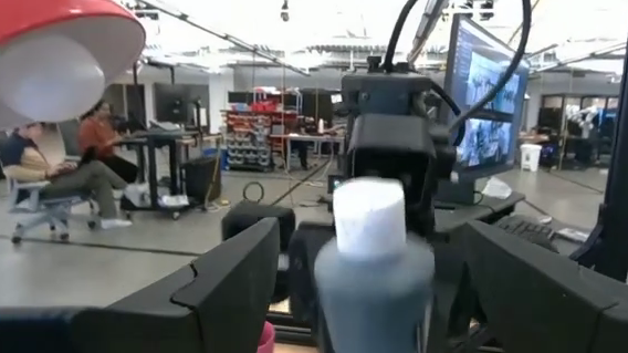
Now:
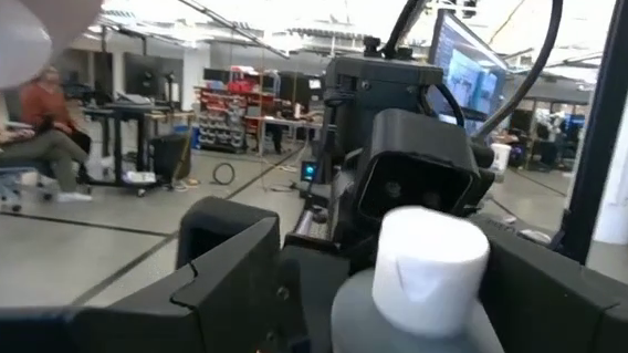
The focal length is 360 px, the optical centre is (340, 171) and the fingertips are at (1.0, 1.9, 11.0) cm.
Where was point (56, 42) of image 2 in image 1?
[108, 77]
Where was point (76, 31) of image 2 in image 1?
[122, 65]
